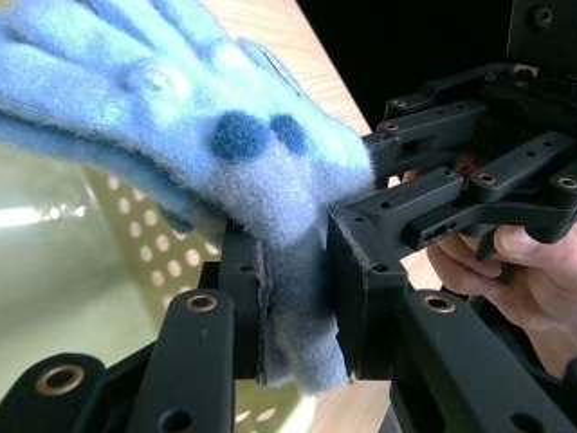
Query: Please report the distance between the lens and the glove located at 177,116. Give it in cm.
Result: Its depth is about 8.0cm.
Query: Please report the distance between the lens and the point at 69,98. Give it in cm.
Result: Its depth is about 7.2cm.
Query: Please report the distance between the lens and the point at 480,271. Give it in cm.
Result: Its depth is about 18.7cm.
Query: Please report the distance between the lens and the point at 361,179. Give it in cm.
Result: Its depth is about 11.2cm.
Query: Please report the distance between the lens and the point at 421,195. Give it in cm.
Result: Its depth is about 11.9cm.
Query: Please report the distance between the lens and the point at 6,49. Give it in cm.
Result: Its depth is about 7.2cm.
